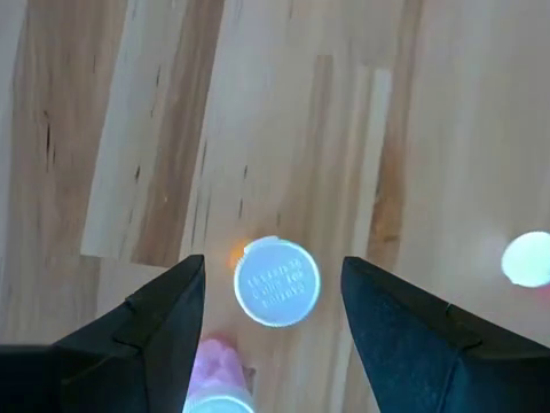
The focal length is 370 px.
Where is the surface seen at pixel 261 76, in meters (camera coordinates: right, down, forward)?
(-0.007, -0.063, 0.180)

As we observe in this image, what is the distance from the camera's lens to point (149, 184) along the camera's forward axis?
6.67 inches

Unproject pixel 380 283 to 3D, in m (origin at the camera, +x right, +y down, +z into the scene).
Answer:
(0.024, 0.018, 0.088)

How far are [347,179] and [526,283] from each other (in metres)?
0.100

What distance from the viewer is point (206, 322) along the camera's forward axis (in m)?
0.173

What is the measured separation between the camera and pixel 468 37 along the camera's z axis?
0.200 meters

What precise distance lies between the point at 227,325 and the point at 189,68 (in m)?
0.123

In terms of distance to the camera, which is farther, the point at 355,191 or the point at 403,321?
the point at 355,191

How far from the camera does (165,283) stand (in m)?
0.082

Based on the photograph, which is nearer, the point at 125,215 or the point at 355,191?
the point at 125,215

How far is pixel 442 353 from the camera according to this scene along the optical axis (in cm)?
6.5

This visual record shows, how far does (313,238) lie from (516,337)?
0.120m

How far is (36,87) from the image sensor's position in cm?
16.1

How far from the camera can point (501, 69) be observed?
0.665 feet

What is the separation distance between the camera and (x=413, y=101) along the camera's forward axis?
0.194m

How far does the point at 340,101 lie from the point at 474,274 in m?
0.113

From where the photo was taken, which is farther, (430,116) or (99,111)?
(430,116)
